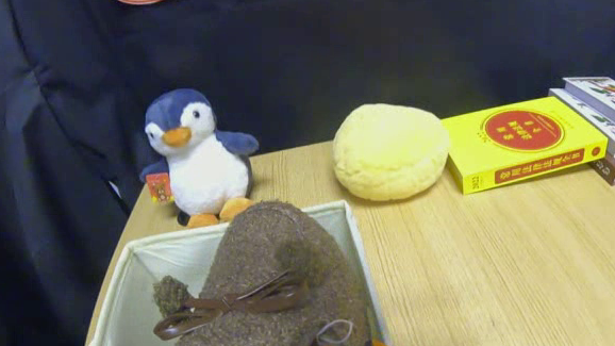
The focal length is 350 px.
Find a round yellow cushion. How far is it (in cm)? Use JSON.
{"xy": [392, 143], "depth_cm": 44.3}
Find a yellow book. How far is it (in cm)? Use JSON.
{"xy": [524, 139], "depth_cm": 50.7}
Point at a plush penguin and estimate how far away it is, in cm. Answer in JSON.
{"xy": [206, 166], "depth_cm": 45.4}
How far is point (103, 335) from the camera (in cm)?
17.4
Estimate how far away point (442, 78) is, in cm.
68.0
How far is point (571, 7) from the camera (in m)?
0.573
